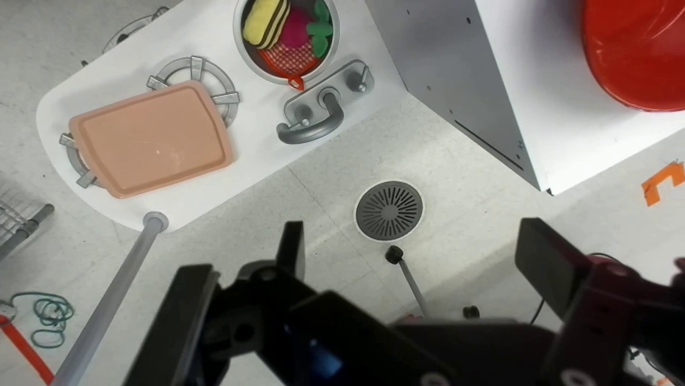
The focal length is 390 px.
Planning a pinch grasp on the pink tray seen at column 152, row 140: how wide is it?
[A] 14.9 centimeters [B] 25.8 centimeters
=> [A]
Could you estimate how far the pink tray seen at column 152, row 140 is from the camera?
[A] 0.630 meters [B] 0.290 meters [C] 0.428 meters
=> [A]
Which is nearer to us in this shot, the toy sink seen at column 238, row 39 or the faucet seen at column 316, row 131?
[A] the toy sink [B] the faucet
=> [B]
